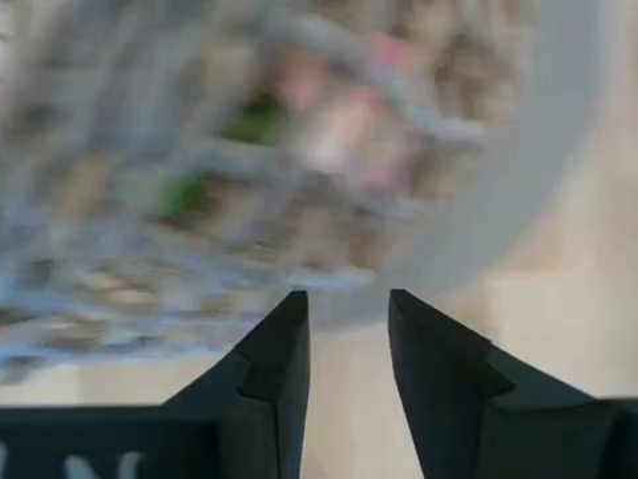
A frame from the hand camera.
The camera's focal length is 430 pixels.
Please tell me the depth of point (581, 196) as seen from the camera. Write numbers in words.

twenty-six centimetres

Depth ordering question: point (51, 397) in front of point (480, 270) relative to the camera? Answer yes or no.

no

Tell me the distance from the viewpoint to point (574, 208). Write numbers in words.

twenty-six centimetres

Please determine how far apart point (574, 208) and point (480, 270) are. Write numbers in words.

seven centimetres

Distance of point (589, 137) from camera < 40 centimetres? Answer yes or no.

yes

depth of point (601, 72)
Write numbers in words.

twenty-six centimetres

Tell me how far into the scene point (488, 196) sits, measured from the camera. Write numbers in words.

twenty-seven centimetres

Estimate the real-world distance between point (581, 196) and point (51, 397). Write numbers in words.

thirty-nine centimetres

